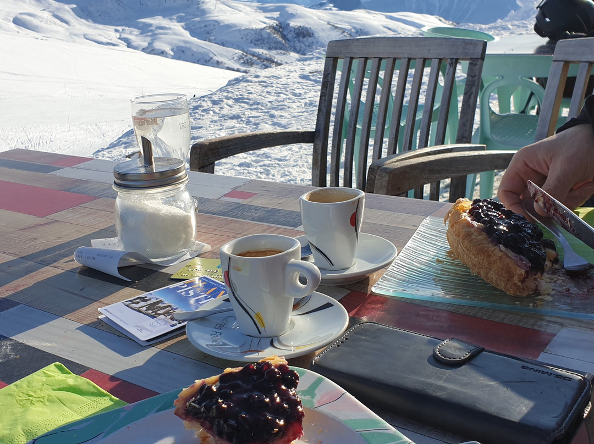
Of the blueberry tart seen at (499, 245) and the white espresso cup seen at (265, 281), the camera is farther from the blueberry tart.
The span of the white saucer seen at (289, 345) along its longest direction is 123 mm.
Looking through the camera, the glass sugar jar is about 774 mm away.
The glass sugar jar measures 78 mm across.
The width across the blueberry tart seen at (499, 245) works out to 66 mm.
